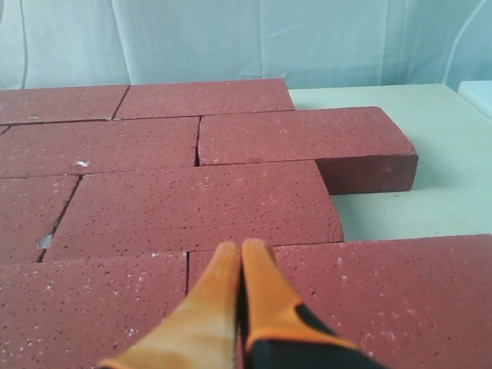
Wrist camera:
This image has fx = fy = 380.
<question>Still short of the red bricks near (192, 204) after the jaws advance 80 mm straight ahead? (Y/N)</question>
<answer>Y</answer>
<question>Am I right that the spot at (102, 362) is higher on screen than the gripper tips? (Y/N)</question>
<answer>N</answer>
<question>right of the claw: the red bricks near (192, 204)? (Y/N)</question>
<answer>N</answer>
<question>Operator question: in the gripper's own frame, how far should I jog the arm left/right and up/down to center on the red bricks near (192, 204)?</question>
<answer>left: 44 mm / down: 76 mm</answer>
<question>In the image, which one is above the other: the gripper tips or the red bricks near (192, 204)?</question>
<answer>the red bricks near (192, 204)</answer>
